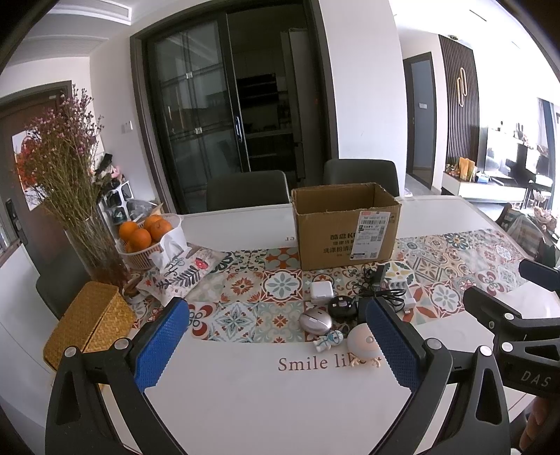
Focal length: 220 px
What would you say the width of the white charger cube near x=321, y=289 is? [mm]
46 mm
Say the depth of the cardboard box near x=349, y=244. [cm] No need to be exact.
Roughly 46 cm from the viewpoint.
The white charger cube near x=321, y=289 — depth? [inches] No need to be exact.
16 in from the camera.
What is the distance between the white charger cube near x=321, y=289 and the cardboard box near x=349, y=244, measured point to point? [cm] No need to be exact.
approx 12 cm
